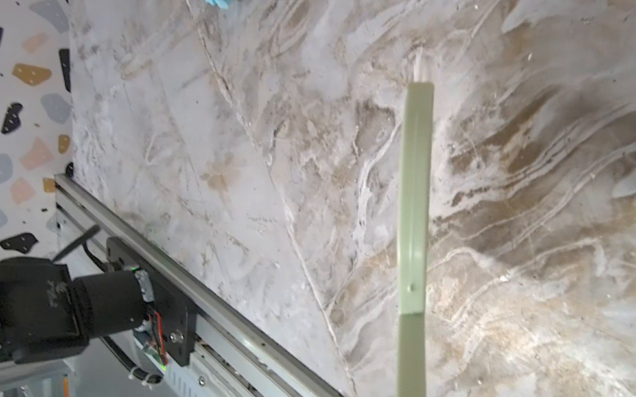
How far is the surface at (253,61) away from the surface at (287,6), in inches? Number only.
2.0
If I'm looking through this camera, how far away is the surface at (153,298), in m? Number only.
0.512
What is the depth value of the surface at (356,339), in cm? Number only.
29.9
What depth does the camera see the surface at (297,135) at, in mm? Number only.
339
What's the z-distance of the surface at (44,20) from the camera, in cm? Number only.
71.7
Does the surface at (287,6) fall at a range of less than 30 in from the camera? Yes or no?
yes
